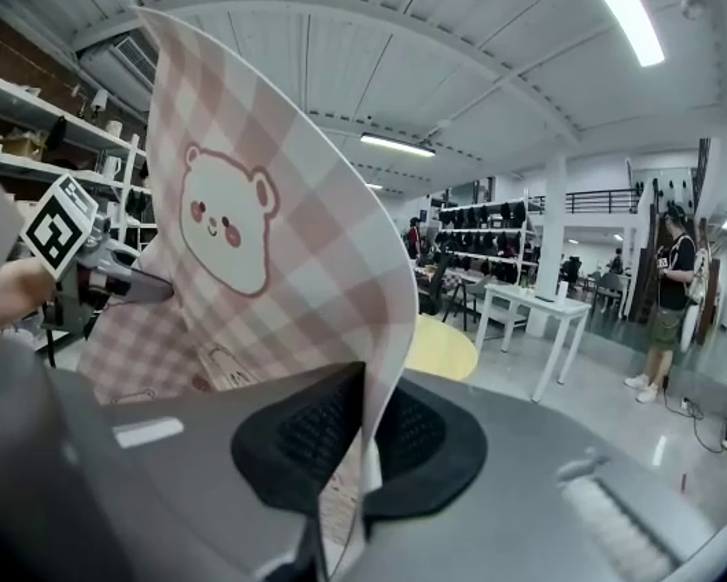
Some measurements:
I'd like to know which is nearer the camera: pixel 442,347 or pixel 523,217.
pixel 442,347
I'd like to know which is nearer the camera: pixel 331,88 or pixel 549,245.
pixel 331,88
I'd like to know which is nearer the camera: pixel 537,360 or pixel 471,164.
pixel 537,360
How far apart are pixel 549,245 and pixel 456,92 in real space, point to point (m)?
Somewhere around 2.5m.
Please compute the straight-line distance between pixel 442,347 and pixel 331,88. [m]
Around 3.1m, point to point.
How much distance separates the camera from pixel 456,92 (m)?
The camera is 1.7m from pixel 456,92.
